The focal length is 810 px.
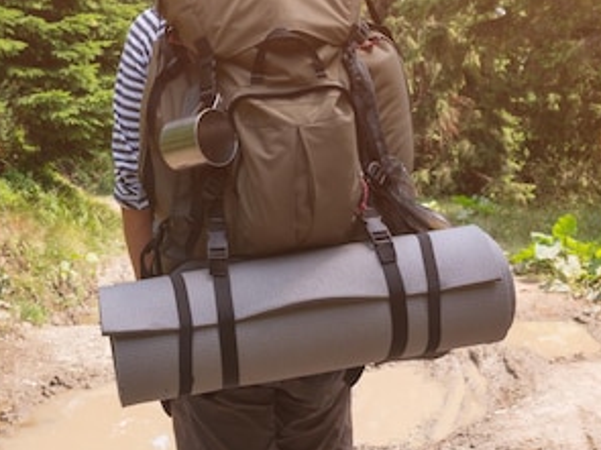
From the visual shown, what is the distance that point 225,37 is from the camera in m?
1.57

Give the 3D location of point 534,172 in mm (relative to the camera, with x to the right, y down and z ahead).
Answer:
(4762, -1122, 17202)

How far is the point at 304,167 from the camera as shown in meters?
1.57

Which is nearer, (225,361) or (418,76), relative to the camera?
(225,361)

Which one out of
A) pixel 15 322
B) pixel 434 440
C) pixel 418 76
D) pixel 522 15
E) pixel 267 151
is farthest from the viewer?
pixel 418 76

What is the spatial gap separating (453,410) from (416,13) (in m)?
11.1

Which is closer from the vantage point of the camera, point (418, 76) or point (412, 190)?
point (412, 190)

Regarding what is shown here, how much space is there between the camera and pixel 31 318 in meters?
5.94

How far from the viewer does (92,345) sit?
5.61 meters

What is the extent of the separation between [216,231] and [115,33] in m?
8.11

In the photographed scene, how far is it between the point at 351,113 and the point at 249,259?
36 cm

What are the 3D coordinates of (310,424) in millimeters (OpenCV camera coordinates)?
(19, 456, 1942)

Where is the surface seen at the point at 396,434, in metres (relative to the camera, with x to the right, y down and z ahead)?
(0.47, 1.05, 4.29)

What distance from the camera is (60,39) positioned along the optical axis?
27.2 feet

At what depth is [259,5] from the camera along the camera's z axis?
1563 mm

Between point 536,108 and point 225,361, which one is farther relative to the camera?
point 536,108

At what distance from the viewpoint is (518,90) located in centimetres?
1627

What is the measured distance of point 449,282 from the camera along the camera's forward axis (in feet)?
5.64

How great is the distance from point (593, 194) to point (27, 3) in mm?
11303

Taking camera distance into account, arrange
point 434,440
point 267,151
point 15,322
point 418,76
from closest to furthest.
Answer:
1. point 267,151
2. point 434,440
3. point 15,322
4. point 418,76

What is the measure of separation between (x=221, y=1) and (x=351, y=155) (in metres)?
0.40

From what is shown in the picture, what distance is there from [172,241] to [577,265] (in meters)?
6.51

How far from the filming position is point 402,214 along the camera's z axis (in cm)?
182
